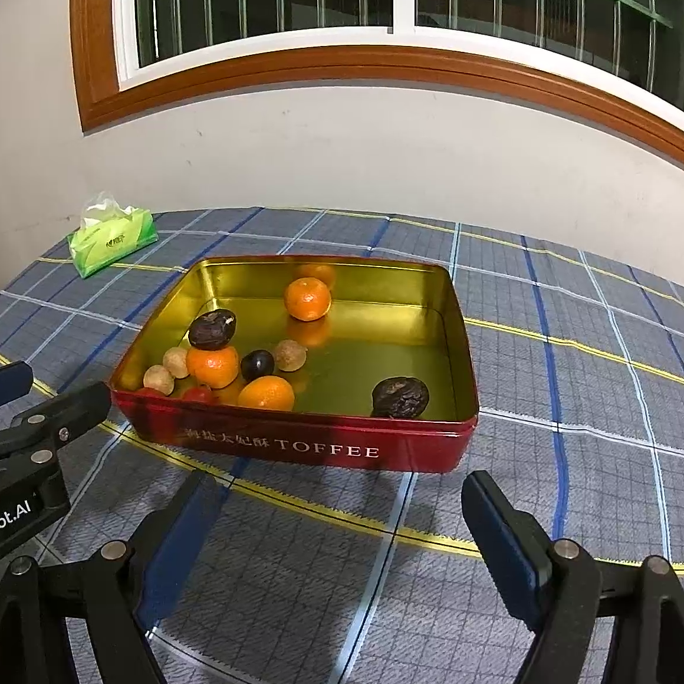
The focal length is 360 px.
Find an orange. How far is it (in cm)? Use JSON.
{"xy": [306, 297], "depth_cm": 30.9}
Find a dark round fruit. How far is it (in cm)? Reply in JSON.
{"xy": [211, 329], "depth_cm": 23.7}
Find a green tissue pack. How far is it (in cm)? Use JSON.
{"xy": [110, 231], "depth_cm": 41.8}
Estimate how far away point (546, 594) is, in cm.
6.0
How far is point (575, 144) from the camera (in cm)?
43.8
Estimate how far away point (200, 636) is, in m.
0.15
